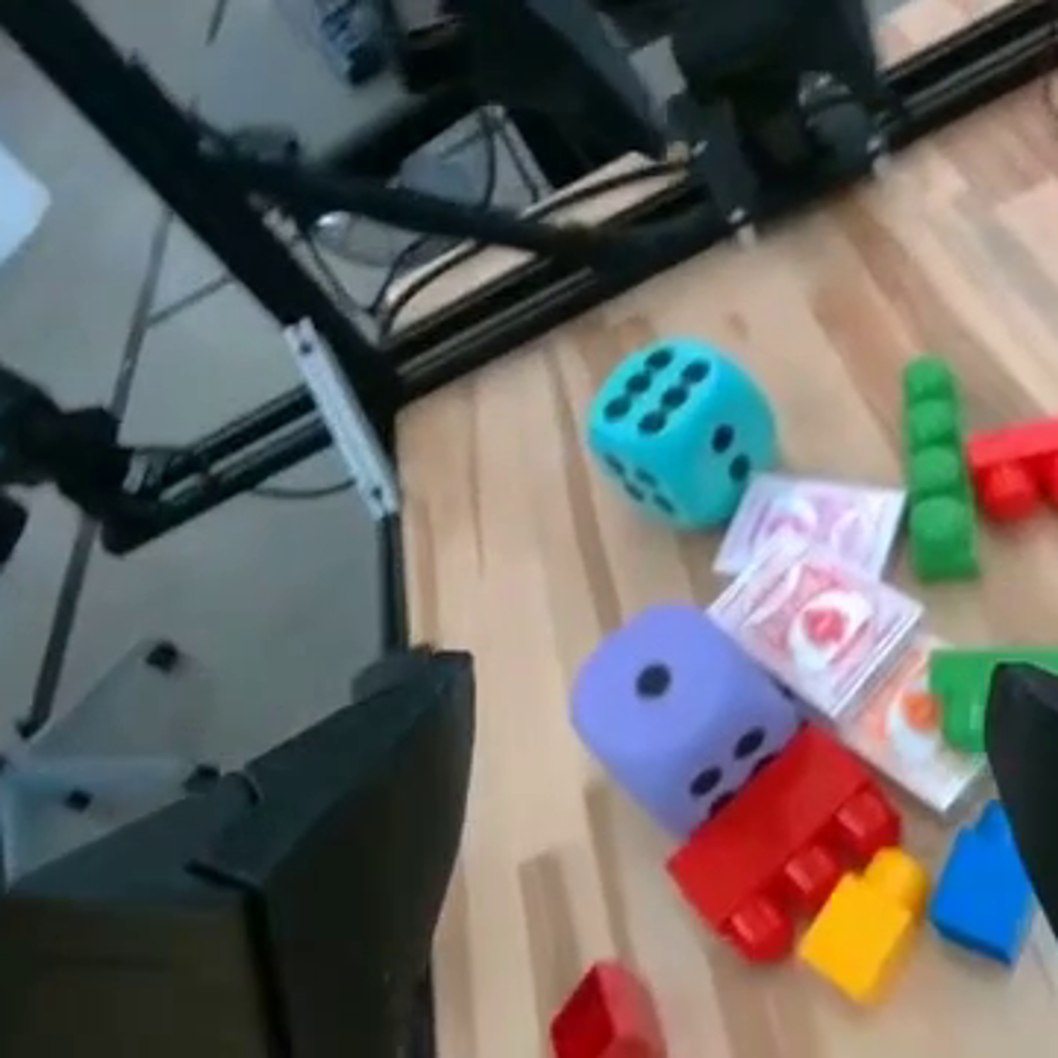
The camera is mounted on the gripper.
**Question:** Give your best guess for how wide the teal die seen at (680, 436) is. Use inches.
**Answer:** 3.8 inches

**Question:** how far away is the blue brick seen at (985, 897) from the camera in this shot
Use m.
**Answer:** 0.364 metres

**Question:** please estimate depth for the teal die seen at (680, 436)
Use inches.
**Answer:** 20.1 inches

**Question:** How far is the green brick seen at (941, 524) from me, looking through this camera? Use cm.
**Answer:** 46.3 centimetres

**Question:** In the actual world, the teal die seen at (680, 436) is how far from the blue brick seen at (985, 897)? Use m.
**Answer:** 0.265 metres

